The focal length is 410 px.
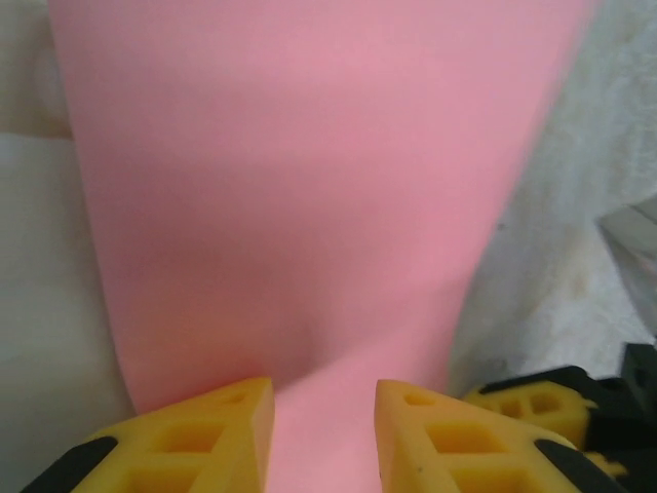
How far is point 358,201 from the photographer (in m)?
0.112

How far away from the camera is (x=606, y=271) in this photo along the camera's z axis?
268 mm

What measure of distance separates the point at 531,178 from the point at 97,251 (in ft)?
0.555

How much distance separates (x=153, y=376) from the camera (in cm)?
8.2

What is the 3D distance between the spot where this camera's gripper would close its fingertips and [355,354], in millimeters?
27

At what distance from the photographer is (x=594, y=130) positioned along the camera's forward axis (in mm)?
213

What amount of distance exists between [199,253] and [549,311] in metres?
0.199

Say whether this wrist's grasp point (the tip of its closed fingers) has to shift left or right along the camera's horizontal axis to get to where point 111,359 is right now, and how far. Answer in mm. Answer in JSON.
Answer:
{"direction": "left", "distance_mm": 41}

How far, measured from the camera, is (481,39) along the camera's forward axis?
0.134m

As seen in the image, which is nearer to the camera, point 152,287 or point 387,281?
point 152,287

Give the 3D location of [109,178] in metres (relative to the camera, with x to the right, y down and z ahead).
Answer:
(-0.037, -0.013, 0.071)

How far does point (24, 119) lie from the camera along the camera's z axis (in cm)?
6.2

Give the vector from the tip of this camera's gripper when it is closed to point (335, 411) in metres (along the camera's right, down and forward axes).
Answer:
(0.003, 0.013, 0.023)

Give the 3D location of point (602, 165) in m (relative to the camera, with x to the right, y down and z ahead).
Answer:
(0.160, -0.048, 0.229)

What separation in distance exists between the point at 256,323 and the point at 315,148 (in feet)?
0.147

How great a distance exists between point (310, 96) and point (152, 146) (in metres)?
0.040

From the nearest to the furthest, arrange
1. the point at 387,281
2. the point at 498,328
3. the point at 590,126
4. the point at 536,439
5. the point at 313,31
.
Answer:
the point at 536,439 → the point at 313,31 → the point at 387,281 → the point at 498,328 → the point at 590,126

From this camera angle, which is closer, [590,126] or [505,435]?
[505,435]

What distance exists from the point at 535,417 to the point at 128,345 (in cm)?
11.5

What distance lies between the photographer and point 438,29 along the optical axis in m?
0.120

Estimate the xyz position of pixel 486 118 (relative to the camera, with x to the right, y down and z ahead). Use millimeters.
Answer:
(59, -47, 144)

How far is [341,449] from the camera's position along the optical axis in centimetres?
12.2

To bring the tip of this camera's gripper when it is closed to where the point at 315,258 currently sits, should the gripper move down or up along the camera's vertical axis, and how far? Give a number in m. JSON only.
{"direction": "up", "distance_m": 0.032}

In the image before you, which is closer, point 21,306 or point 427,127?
point 21,306

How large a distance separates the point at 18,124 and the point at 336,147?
0.218ft

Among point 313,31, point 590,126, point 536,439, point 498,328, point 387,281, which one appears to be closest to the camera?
point 536,439

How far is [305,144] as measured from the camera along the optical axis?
3.85 inches
